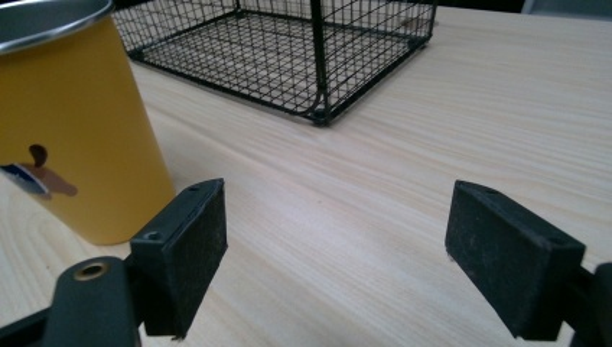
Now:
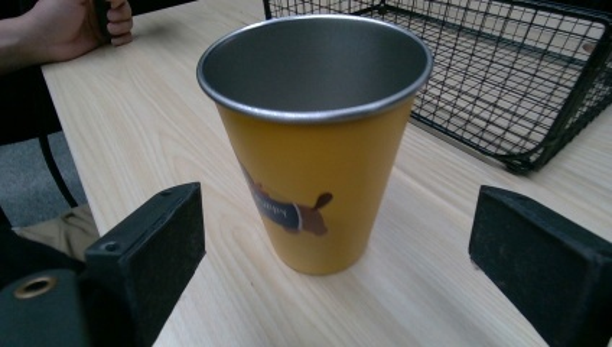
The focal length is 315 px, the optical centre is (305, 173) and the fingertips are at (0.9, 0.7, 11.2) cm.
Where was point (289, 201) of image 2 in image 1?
[10, 162]
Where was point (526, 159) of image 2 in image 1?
[316, 110]
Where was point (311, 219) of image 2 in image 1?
[47, 178]
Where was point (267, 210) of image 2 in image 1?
[12, 180]
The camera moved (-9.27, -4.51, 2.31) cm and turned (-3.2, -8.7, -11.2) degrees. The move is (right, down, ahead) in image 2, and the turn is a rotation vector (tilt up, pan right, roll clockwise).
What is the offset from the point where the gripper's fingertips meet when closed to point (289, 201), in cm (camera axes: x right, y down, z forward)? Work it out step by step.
In image 1: (10, 162)
Lens distortion: small
With the camera's turn undone = (10, 162) rotated by (3.2, 8.7, 11.2) degrees = (95, 100)
Parallax in x = 95 − 289 = -194 px
Pixels from centre = 95 − 305 = -210 px
Depth = (focal length × move right − pixels from centre × move ahead) ÷ parallax = (315 × (-9.27) − (-210) × 2.31) ÷ (-194) = (-2920.05 − (-485.1)) ÷ (-194) = -2434.95 ÷ (-194) = 12.6 cm
Right of the camera = (x − centre x) × depth ÷ focal length = (289 − 305) × 12.6 ÷ 315 = -0.6 cm
Down from the camera = (y − centre y) × depth ÷ focal length = (201 − 173) × 12.6 ÷ 315 = 1.1 cm
Offset = (right, down, depth) − fingertips = (-0.6, 1.1, 12.6) − (0.9, 0.7, 11.2) = (-1.5, 0.4, 1.4) cm
Between the fingers? maybe
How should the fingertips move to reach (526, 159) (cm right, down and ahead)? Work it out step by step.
In image 1: (316, 110)
Lens distortion: small
With the camera's turn undone = (316, 110) rotated by (3.2, 8.7, 11.2) degrees = (379, 98)
Parallax in x = 379 − 526 = -147 px
Pixels from centre = 379 − 305 = 74 px
Depth = (focal length × move right − pixels from centre × move ahead) ÷ parallax = (315 × (-9.27) − 74 × 2.31) ÷ (-147) = (-2920.05 − 170.94) ÷ (-147) = -3090.99 ÷ (-147) = 21.0 cm
Right of the camera ≈ 14.9 cm
Down from the camera ≈ -0.9 cm
Offset = (right, down, depth) − fingertips = (14.9, -0.9, 21.0) − (0.9, 0.7, 11.2) = (14.0, -1.6, 9.8) cm
Between the fingers? no
